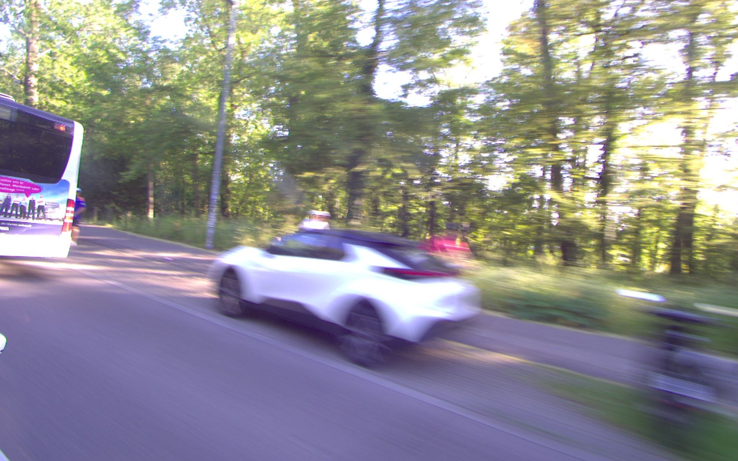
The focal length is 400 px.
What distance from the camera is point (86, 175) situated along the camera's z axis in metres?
6.99

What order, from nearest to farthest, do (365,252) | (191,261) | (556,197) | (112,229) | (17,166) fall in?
(365,252) → (17,166) → (191,261) → (556,197) → (112,229)

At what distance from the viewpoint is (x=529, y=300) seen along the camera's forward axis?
27.6ft

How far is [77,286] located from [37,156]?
2.30 meters

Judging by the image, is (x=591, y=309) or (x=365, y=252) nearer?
(x=365, y=252)

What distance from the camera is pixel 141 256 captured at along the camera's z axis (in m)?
12.0

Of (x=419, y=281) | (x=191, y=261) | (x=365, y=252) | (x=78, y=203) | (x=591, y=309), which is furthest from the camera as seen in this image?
(x=191, y=261)

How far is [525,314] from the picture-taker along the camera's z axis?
8.26 meters

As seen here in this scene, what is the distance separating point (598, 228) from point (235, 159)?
14.6 m

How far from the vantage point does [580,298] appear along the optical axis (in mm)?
7982

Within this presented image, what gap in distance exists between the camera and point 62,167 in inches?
263

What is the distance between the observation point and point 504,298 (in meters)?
8.65

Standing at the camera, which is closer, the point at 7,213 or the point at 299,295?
the point at 299,295

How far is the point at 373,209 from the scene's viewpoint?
2498 centimetres

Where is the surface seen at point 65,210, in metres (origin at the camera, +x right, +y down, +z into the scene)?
(-5.11, -0.32, 6.79)

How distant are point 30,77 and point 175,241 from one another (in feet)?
59.8

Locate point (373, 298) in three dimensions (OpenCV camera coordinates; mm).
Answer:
(50, 762, 4624)

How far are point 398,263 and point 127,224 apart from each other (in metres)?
18.5

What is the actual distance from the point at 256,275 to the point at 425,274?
268cm

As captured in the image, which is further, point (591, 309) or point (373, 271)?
point (591, 309)

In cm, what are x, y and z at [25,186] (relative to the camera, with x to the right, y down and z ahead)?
(-536, -66, 630)

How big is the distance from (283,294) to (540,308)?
6.00 m

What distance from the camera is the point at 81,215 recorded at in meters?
6.98
